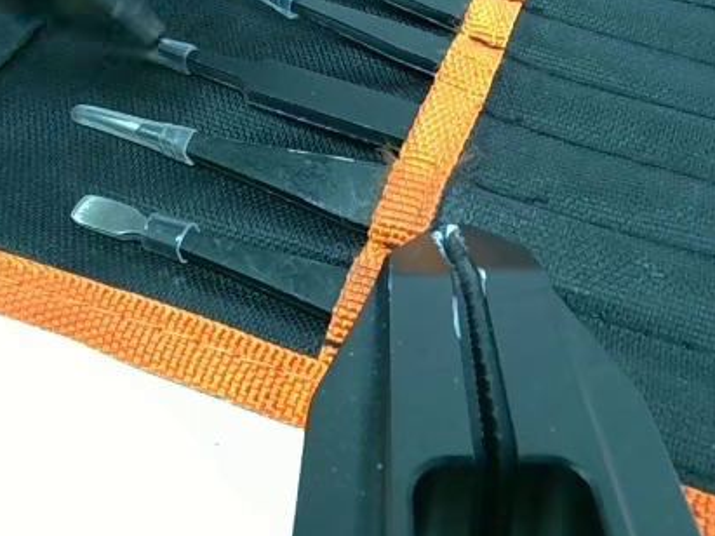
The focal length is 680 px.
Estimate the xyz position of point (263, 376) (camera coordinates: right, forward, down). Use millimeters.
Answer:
(-14, 103, 16)

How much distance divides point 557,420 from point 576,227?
0.178ft

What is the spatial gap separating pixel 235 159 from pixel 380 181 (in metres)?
0.026

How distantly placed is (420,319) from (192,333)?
0.049 meters

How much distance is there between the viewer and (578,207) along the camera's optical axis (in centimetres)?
11.1

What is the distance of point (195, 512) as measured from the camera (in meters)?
0.100

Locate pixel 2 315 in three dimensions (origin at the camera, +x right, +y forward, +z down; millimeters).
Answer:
(-57, 112, 8)

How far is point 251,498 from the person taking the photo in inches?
3.90

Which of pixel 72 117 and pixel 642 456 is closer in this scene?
pixel 642 456

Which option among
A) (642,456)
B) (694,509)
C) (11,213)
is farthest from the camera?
(11,213)

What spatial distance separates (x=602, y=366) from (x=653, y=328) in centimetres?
3.8

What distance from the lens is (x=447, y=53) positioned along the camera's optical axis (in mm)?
129

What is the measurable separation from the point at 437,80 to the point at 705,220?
0.053m

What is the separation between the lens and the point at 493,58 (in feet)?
0.421

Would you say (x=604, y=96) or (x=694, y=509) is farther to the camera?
(x=604, y=96)

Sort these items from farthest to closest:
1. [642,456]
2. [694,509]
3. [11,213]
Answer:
[11,213] → [694,509] → [642,456]

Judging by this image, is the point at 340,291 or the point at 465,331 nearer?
the point at 465,331

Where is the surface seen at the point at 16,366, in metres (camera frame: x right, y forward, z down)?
(-0.054, 0.111, 0.015)

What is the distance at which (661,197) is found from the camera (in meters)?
0.112

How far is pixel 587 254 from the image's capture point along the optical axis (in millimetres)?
105

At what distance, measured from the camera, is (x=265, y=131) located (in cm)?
12.3

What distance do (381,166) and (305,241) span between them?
1.9 centimetres

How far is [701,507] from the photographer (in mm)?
88
